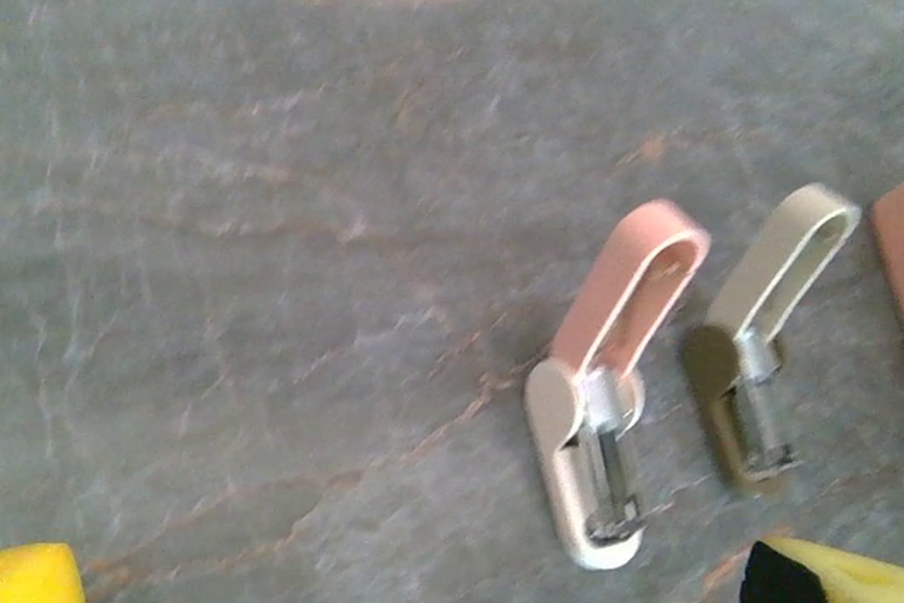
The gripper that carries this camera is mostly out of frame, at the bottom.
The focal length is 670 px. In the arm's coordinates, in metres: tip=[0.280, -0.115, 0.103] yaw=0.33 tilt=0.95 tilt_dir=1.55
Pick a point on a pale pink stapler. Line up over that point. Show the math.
Pale pink stapler: pixel (585, 393)
Where the gripper would land: (254, 597)
Error right in the image ≈ 0.092 m
Error up in the image ≈ 0.059 m
Image right, in the arm's axes = (cos(yaw), sin(yaw)) = (cos(0.33), sin(0.33)) = (0.946, 0.324)
Image up, in the arm's axes = (-sin(yaw), cos(yaw)) = (-0.324, 0.946)
Move = error right × image right + error up × image up = 0.092 × (0.946, 0.324) + 0.059 × (-0.324, 0.946) = (0.068, 0.086) m
Target = tip + move = (0.280, -0.115) + (0.068, 0.086) = (0.348, -0.029) m
Distance to move = √(0.068² + 0.086²) = 0.110 m
Lined up already (within 0.02 m)? 0.110 ≥ 0.02, so no
